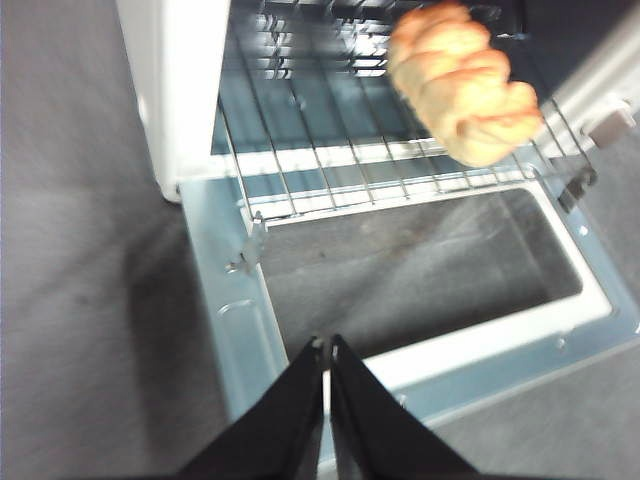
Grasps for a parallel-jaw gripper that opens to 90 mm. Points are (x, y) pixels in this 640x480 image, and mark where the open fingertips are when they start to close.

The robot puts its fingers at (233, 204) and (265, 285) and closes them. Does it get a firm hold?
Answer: No

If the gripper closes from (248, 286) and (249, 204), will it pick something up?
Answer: No

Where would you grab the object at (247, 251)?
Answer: [[227, 255], [274, 243]]

